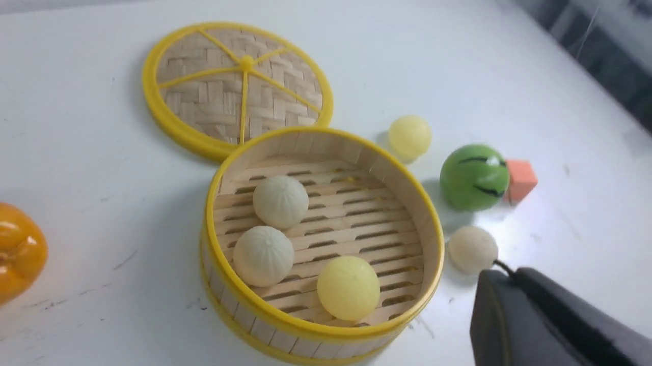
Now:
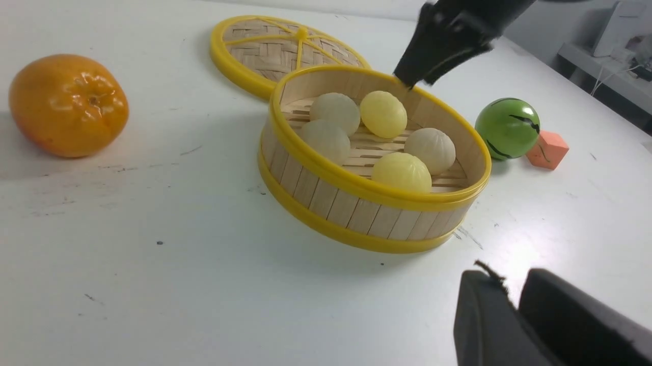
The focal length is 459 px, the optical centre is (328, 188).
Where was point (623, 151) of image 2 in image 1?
[600, 153]
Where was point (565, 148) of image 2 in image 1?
[534, 182]
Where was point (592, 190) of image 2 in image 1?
[558, 221]
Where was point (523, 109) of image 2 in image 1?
[489, 161]
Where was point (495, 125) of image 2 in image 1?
[459, 175]
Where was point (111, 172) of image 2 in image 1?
[37, 312]
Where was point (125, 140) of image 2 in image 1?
[50, 260]
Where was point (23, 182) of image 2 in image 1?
out of view
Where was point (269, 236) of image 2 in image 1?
out of view
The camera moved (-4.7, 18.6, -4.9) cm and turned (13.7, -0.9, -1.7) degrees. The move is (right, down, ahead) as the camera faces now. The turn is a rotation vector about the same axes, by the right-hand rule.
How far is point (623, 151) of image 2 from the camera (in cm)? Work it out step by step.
In image 1: (600, 153)
Lens distortion: small
Corrected for the turn = (600, 153) rotated by (-13.7, 0.9, 1.7) degrees = (613, 272)
Shift in y = 272 - 151 = 121 px
Pixels from centre = 272 - 188 = 84 px
Depth = (focal length · move down - pixels from centre · move ahead) / shift = (459 · 18.6 - 84 · (-4.9)) / 121 = (8537.4 - (-411.6)) / 121 = 8949 / 121 = 74.0 cm
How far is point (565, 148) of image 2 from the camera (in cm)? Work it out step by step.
In image 1: (534, 182)
Lens distortion: small
Corrected for the turn = (534, 182) rotated by (-13.7, 0.9, 1.7) degrees = (547, 300)
Shift in y = 300 - 148 = 152 px
Pixels from centre = 300 - 188 = 112 px
Depth = (focal length · move down - pixels from centre · move ahead) / shift = (459 · 18.6 - 112 · (-4.9)) / 152 = (8537.4 - (-548.8)) / 152 = 9086.2 / 152 = 59.8 cm
